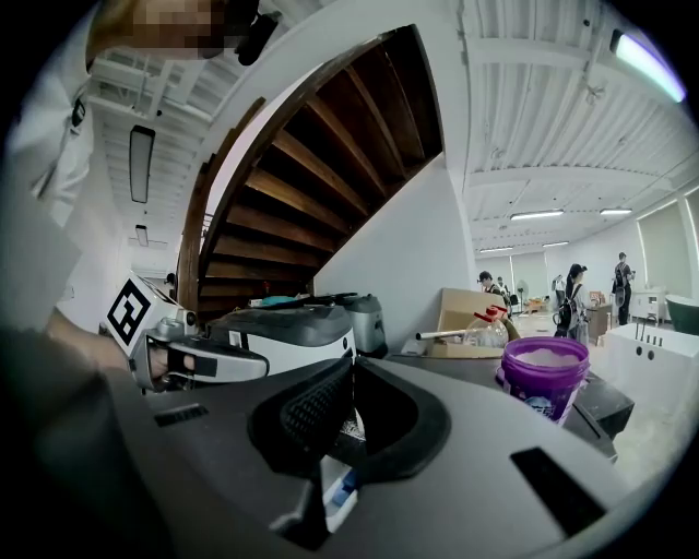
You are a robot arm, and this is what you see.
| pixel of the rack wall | not in the image |
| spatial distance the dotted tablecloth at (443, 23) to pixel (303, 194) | not in the image |
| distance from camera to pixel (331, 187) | 1.17 metres |
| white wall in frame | yes |
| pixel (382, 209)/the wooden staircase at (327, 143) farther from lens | pixel (382, 209) |
